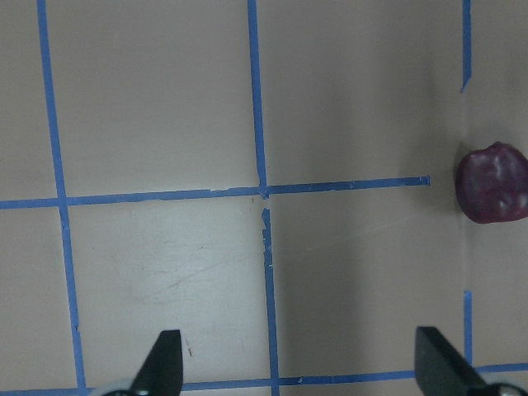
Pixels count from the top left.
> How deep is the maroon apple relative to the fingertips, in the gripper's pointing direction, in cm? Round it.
25 cm
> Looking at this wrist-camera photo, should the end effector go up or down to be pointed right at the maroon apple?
Up
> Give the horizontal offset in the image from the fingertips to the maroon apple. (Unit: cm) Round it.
22 cm right
